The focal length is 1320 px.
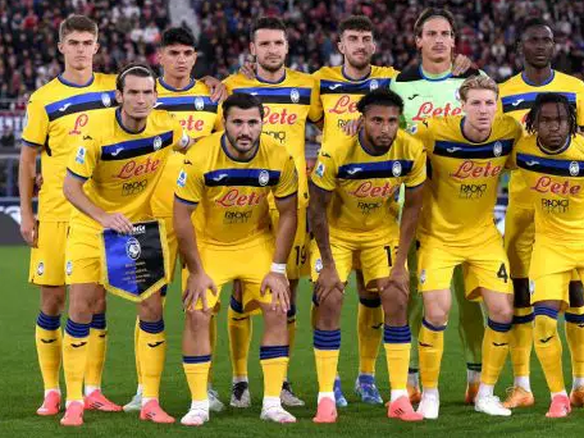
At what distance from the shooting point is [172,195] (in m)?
9.05

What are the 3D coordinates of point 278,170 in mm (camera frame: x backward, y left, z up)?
(-8239, 84, 299)

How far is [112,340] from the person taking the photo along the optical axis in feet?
41.5

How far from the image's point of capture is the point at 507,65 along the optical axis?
33.7 meters

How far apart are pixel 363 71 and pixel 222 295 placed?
699 centimetres

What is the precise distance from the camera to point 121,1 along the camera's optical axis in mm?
32817

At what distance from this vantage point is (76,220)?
8463 millimetres

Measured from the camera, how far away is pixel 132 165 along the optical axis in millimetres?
8322

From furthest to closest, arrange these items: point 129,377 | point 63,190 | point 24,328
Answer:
point 24,328, point 129,377, point 63,190

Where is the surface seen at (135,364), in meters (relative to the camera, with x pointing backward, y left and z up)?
(-11.07, 1.30, -1.21)

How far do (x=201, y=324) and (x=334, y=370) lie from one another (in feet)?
2.98

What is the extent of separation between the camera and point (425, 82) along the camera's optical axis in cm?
922

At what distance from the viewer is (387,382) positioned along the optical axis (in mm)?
9901

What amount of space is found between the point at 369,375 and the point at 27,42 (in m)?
22.5

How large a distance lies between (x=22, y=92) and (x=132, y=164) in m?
21.0

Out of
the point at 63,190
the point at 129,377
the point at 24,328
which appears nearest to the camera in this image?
the point at 63,190

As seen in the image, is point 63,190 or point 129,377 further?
point 129,377

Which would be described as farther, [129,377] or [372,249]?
[129,377]

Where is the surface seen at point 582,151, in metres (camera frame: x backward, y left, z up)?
(-8.40, -1.85, 0.43)

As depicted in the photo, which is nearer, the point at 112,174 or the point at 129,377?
the point at 112,174

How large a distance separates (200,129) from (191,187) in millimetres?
1224

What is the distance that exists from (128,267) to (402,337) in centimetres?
177

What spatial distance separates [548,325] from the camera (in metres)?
8.39
